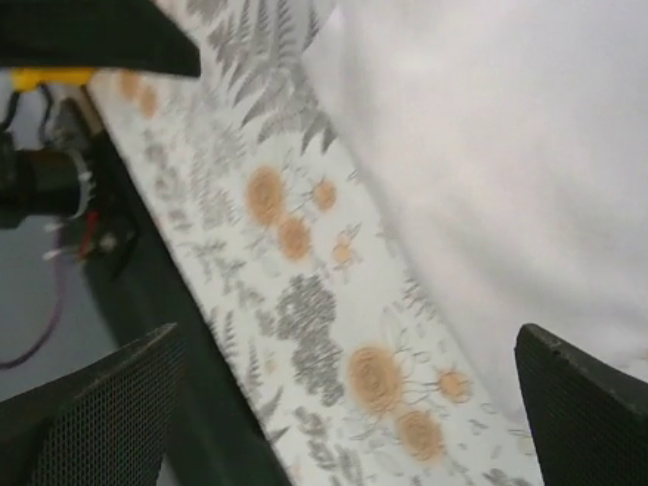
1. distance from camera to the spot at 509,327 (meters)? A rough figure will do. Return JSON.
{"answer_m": 0.28}
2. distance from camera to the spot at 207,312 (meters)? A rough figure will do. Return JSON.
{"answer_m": 0.45}
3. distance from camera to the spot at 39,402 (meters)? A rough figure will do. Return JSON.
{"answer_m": 0.09}
